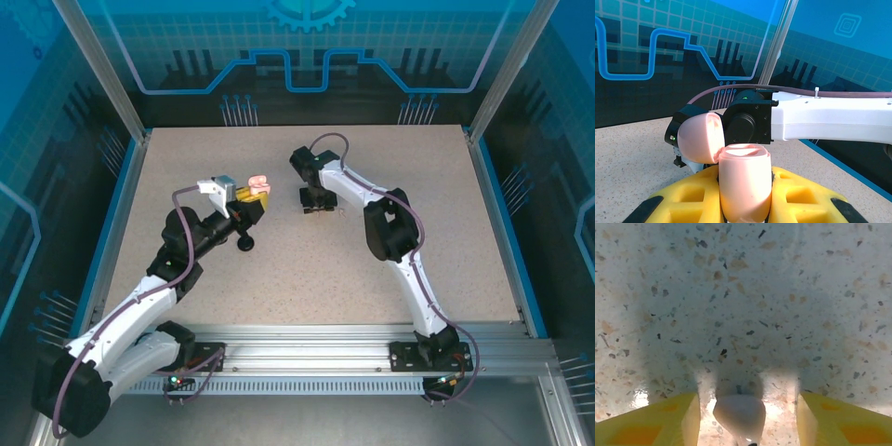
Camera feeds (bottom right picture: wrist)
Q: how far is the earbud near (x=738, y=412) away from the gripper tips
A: 0.9 cm
